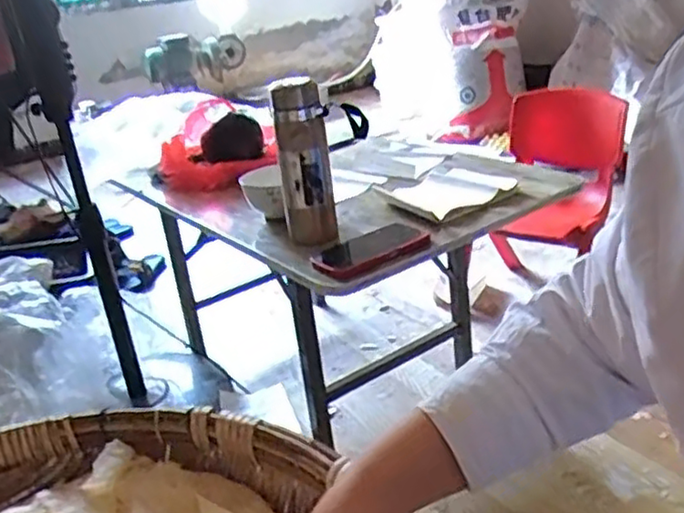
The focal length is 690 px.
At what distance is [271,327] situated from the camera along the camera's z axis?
1762 millimetres

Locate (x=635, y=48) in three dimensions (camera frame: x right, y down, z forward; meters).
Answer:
(1.079, -0.763, 2.535)

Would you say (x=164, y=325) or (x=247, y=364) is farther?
(x=247, y=364)

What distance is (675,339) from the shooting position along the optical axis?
0.289 meters

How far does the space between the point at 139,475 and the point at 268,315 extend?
1.116m

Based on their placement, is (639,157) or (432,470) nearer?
(639,157)

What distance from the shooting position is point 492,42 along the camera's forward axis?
276.7 centimetres

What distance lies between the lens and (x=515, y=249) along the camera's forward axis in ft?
6.126

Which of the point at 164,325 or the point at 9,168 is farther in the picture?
the point at 9,168

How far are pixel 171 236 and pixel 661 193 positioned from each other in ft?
4.104

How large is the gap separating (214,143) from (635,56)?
1822 mm

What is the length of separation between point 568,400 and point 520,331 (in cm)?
5.4

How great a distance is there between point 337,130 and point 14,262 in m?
0.770

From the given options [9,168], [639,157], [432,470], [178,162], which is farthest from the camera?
[9,168]

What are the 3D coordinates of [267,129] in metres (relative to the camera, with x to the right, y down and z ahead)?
(-0.158, -0.270, 1.463)

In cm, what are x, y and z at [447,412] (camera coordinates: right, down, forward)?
(6.8, 10.0, 44.3)

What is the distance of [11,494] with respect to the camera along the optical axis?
2.228 ft

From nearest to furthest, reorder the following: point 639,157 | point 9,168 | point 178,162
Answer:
point 639,157 → point 178,162 → point 9,168

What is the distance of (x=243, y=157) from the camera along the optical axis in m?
1.447

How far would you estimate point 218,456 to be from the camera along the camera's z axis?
0.643 metres

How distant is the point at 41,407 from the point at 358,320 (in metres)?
0.741

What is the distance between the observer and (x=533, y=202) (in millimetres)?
1101

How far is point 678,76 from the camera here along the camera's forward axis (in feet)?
0.936
